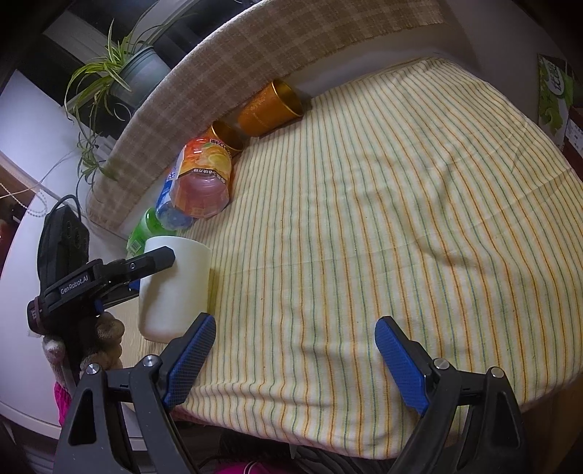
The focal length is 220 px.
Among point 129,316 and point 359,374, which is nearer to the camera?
point 359,374

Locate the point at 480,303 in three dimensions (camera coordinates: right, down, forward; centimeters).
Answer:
(10.9, 2.9, 9.4)

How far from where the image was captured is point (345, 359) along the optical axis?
13.0 centimetres

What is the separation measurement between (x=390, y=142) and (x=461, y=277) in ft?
0.46

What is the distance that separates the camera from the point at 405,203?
149mm

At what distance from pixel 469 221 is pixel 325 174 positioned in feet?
0.47

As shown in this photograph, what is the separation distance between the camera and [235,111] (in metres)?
0.31

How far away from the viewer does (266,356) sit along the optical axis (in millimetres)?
161

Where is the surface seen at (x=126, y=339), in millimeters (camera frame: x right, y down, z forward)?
(-336, 174, 336)

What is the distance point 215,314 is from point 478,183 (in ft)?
0.86

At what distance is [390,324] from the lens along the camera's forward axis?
9.9 centimetres

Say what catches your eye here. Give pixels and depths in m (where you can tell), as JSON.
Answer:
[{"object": "striped cloth", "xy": [364, 219], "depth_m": 0.166}, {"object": "potted plant", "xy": [124, 73]}]

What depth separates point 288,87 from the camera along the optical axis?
0.915ft

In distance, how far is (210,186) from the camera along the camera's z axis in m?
0.25

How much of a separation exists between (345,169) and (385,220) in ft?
0.24

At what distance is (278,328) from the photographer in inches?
6.56

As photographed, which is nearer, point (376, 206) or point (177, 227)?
point (376, 206)

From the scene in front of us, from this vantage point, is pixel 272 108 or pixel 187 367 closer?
pixel 187 367
